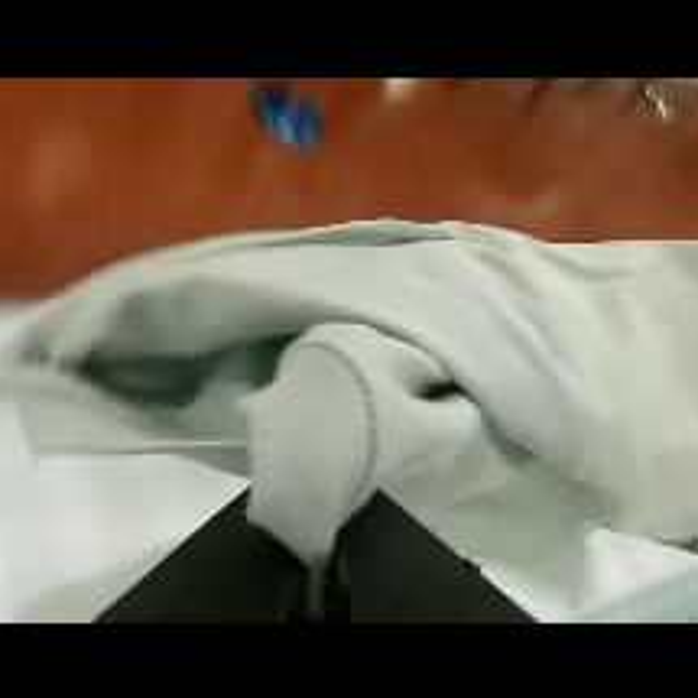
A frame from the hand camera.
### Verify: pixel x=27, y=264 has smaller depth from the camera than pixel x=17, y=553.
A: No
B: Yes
A

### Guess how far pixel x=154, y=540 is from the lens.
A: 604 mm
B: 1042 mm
A

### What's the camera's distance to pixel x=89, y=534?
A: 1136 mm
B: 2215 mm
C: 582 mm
C

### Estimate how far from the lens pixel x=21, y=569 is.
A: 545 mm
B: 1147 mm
A

